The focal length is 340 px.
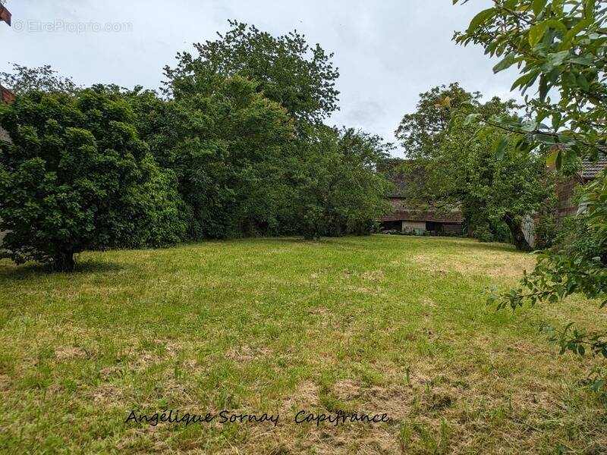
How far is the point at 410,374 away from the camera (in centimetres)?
298

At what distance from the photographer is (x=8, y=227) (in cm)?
615

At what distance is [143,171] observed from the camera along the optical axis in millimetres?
7148

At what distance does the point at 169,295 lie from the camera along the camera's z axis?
5.37 meters

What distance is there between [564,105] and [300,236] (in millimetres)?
19655

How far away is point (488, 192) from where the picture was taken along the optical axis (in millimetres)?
14938

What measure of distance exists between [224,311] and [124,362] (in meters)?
1.74

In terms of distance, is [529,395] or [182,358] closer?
[529,395]

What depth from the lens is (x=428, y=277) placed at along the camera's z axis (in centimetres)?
753

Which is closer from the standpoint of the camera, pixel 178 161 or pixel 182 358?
pixel 182 358

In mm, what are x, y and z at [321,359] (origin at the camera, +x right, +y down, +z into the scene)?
(169, 1250, 3240)

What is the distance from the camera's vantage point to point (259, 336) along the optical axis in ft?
12.4

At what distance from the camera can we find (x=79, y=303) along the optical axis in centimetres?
473

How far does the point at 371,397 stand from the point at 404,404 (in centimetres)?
24

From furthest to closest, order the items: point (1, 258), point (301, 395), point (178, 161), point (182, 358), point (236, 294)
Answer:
point (178, 161) > point (1, 258) > point (236, 294) > point (182, 358) > point (301, 395)

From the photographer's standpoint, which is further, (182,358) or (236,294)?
(236,294)

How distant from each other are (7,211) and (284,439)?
6.37 metres

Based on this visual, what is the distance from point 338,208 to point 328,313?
12650 millimetres

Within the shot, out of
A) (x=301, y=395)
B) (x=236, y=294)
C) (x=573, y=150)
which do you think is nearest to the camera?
(x=573, y=150)

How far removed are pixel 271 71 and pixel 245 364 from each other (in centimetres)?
2225

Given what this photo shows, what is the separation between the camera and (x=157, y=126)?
14750 millimetres

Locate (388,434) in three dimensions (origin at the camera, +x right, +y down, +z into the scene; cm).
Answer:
(54, 132, 217)

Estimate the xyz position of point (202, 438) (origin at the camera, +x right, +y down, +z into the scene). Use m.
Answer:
(-0.62, 1.29, 2.08)
